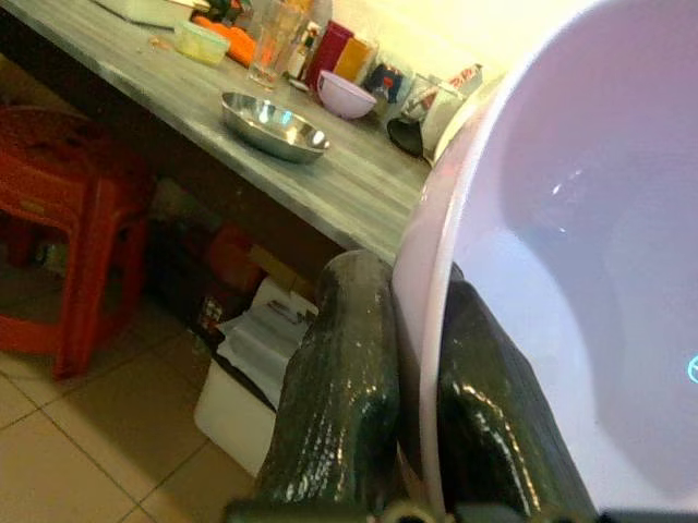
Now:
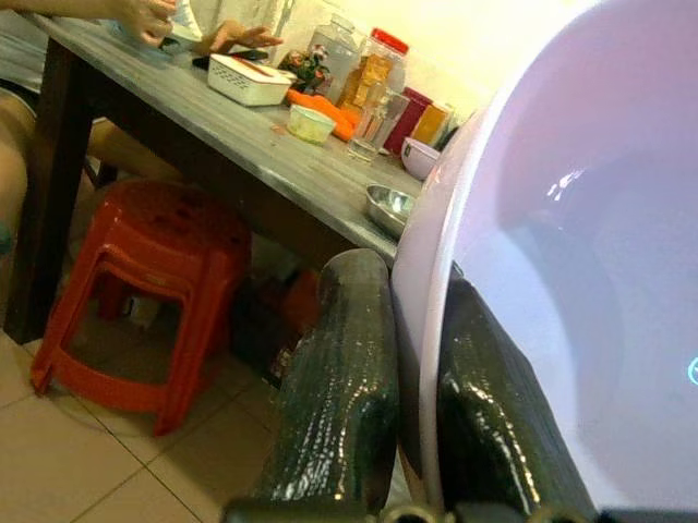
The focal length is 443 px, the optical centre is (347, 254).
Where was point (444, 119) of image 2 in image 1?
[368, 54]
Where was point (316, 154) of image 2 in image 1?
[202, 72]
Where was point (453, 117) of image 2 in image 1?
[378, 53]
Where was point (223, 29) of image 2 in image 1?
out of view
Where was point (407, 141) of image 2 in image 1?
[322, 73]
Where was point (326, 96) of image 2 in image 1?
[246, 29]
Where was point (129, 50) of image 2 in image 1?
out of view
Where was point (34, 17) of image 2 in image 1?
out of view
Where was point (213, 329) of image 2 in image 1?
[108, 266]
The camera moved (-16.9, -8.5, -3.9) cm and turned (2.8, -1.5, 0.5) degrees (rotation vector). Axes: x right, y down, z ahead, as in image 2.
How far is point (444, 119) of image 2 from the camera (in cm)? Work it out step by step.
Same point in image 1: (368, 54)
Lens distortion: small
Corrected for the turn = (368, 54) rotated by (-2.8, 1.5, -0.5) degrees = (377, 79)
Parallax in x = 377 - 444 = -67 px
Pixels from centre = 377 - 347 = 30 px
Depth = (focal length * move right - pixels from centre * move ahead) / parallax = (443 * (-16.9) - 30 * (-3.9)) / (-67) = (-7486.7 - (-117)) / (-67) = -7369.7 / (-67) = 110.0 cm
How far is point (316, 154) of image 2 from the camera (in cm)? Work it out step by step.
Same point in image 1: (202, 72)
Lens distortion: small
Corrected for the turn = (202, 72) rotated by (-2.8, 1.5, -0.5) degrees = (216, 99)
Parallax in x = 216 - 316 = -100 px
Pixels from centre = 216 - 347 = -131 px
Depth = (focal length * move right - pixels from centre * move ahead) / parallax = (443 * (-16.9) - (-131) * (-3.9)) / (-100) = (-7486.7 - 510.9) / (-100) = -7997.6 / (-100) = 80.0 cm
